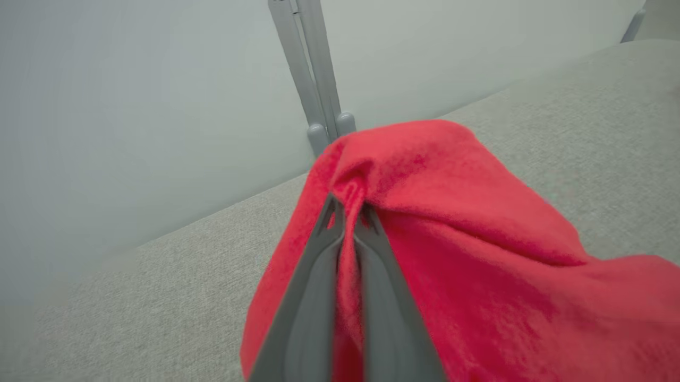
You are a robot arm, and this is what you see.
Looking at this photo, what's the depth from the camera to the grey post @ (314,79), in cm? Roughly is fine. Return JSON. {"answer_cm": 47}
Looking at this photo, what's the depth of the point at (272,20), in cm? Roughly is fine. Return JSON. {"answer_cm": 39}
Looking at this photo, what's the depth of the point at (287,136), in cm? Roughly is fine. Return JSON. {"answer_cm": 53}
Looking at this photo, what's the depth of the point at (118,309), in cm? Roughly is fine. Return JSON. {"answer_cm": 20}
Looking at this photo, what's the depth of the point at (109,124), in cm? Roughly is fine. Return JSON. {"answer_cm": 39}
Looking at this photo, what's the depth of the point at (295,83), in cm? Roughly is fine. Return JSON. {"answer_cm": 46}
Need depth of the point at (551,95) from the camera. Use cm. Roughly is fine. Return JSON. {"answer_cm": 30}
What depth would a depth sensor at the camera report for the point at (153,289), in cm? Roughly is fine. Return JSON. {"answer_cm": 21}
